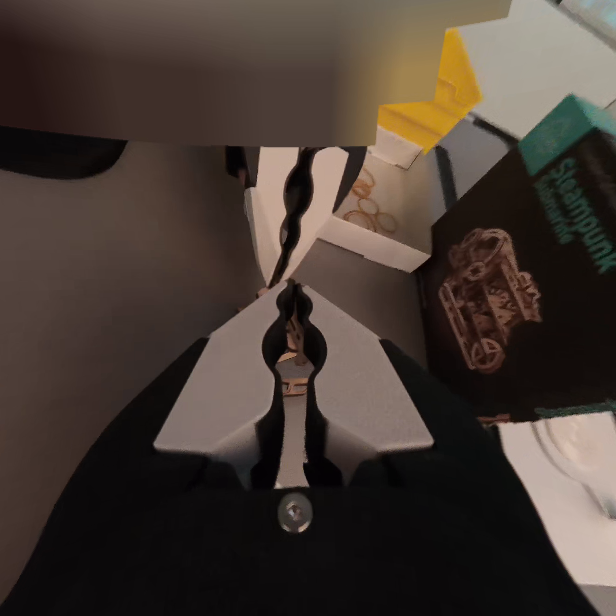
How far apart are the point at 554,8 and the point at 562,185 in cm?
300.3

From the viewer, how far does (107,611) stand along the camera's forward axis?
0.04 metres

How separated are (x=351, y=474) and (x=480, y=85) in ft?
10.66

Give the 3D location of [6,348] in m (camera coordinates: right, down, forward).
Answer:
(-0.179, 0.024, 0.169)

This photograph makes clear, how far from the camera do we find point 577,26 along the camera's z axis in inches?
81.19

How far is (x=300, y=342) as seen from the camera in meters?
0.17

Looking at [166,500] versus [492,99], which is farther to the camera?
[492,99]

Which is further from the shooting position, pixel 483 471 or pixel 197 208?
pixel 197 208

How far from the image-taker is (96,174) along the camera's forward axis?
0.24 m

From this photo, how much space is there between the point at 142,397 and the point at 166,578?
1.66 inches

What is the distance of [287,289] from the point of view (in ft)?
0.41

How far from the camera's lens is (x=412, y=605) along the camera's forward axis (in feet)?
0.14

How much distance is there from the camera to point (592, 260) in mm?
170

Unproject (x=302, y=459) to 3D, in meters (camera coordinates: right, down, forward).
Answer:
(-0.004, 0.104, 0.204)

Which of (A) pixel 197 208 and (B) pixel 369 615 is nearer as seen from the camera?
(B) pixel 369 615

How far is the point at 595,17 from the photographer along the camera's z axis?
80.50 inches

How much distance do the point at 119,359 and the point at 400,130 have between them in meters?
0.40
